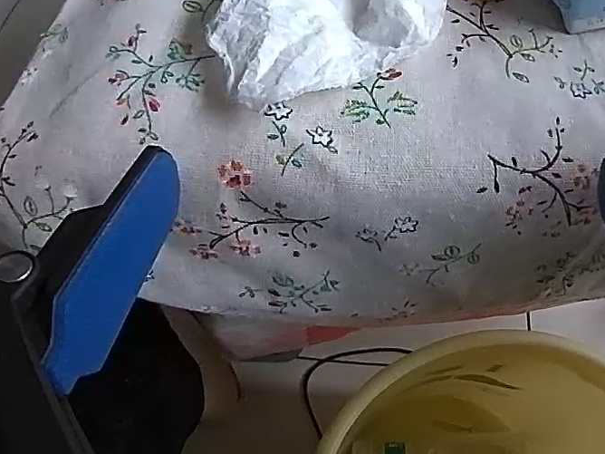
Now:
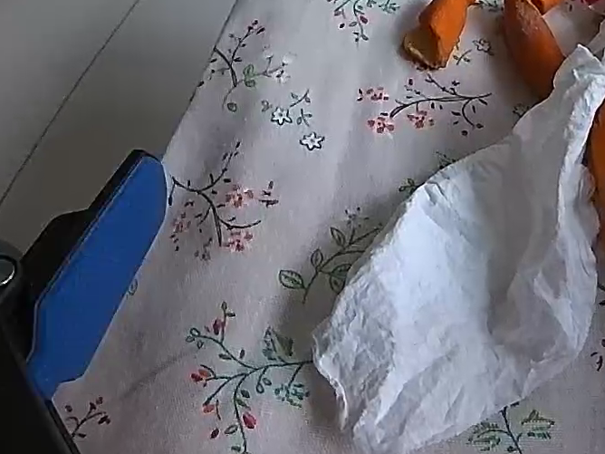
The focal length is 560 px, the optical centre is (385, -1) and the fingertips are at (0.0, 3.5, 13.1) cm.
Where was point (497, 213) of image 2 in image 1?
out of view
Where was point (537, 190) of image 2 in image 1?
out of view
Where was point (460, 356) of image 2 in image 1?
[327, 35]
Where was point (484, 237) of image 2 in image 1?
out of view
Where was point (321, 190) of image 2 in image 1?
out of view
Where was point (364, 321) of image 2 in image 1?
[246, 4]
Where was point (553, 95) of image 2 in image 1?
out of view
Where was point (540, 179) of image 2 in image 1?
out of view
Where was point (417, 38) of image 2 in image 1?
out of view
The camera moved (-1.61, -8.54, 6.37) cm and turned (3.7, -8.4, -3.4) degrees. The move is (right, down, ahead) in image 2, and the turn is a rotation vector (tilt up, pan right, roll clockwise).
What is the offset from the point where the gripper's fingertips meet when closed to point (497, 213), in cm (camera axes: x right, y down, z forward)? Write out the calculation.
Same point in image 1: out of view, so can't triangulate
Estimated depth ≈ 19.4 cm
Right of the camera ≈ 4.2 cm
Down from the camera ≈ 7.9 cm
From the fingertips = (right, down, depth) - fingertips = (4.2, 7.9, 19.4) - (0.0, 3.5, 13.1) = (4.2, 4.4, 6.3) cm
Would closing now pinch that exact spot? no
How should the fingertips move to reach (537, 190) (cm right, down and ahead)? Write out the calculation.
Same point in image 1: out of view, so can't triangulate
Estimated depth ≈ 18.5 cm
Right of the camera ≈ 5.4 cm
Down from the camera ≈ 6.8 cm
From the fingertips = (right, down, depth) - fingertips = (5.4, 6.8, 18.5) - (0.0, 3.5, 13.1) = (5.4, 3.3, 5.4) cm
Would closing now pinch that exact spot? no
